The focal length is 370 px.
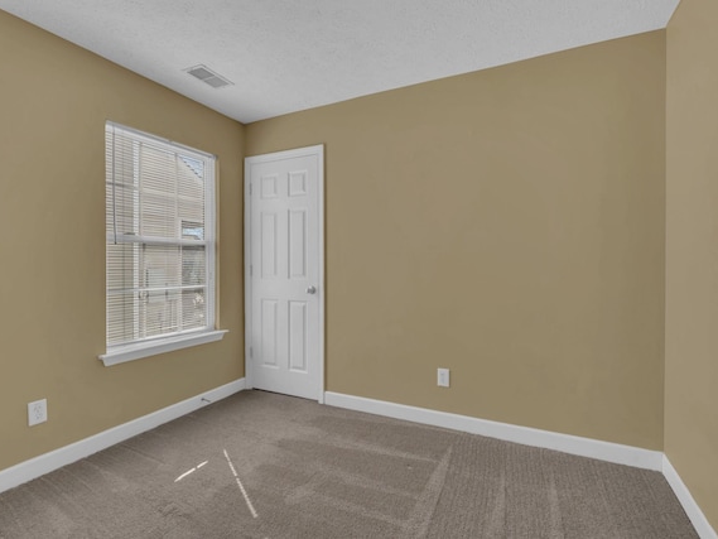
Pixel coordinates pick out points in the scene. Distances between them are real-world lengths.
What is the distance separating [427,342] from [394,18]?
83.5 inches

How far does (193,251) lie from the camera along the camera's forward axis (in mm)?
3211

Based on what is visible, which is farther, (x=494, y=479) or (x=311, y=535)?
(x=494, y=479)

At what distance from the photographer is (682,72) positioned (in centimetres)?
191

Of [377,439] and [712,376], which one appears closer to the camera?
[712,376]

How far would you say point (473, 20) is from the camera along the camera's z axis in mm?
2066

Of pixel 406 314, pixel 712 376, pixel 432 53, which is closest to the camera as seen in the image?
pixel 712 376

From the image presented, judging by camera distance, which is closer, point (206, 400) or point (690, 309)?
point (690, 309)

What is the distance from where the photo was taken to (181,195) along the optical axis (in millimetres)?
3083

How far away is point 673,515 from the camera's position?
1.76 m

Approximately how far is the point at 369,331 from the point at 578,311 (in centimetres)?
152

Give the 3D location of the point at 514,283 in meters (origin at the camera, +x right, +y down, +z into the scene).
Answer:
(1.07, 0.10, 2.54)

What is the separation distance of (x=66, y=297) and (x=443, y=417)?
2.63m

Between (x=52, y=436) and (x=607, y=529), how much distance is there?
9.85ft

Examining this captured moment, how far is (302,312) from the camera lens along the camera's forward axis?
3378mm

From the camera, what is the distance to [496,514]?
1814 millimetres

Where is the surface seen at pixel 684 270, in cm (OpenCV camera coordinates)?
(167, 1, 187)

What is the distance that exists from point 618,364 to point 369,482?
1659mm

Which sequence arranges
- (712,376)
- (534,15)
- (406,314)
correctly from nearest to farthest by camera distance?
(712,376) → (534,15) → (406,314)

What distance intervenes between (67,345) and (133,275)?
0.60 meters

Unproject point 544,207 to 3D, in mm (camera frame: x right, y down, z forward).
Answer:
(1228, -409, 2442)

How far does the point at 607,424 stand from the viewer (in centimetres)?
227

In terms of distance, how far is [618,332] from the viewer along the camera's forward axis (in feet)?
7.37
